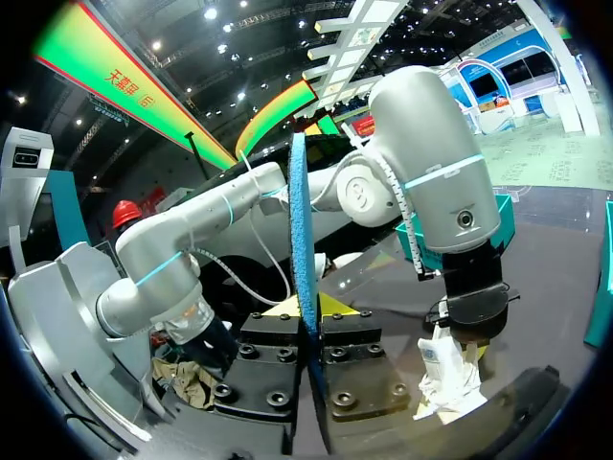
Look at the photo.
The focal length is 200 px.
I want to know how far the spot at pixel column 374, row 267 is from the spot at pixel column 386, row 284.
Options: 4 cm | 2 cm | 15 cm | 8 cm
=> 15 cm
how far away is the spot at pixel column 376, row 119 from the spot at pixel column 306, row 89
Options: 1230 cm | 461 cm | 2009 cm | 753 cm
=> 753 cm
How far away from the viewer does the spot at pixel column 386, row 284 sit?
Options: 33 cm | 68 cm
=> 68 cm
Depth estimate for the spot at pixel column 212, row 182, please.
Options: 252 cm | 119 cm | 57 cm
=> 252 cm
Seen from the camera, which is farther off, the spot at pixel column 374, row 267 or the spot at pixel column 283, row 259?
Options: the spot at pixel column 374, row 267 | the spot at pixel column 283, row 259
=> the spot at pixel column 283, row 259
